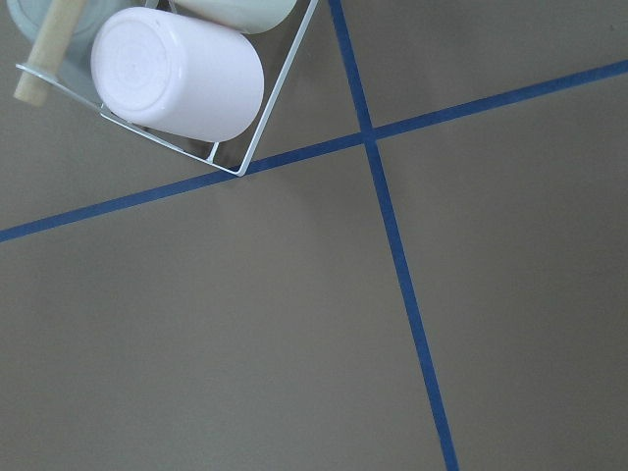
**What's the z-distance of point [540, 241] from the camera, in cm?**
36.4 cm

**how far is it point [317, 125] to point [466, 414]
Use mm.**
267 mm

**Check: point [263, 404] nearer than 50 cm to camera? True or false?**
true

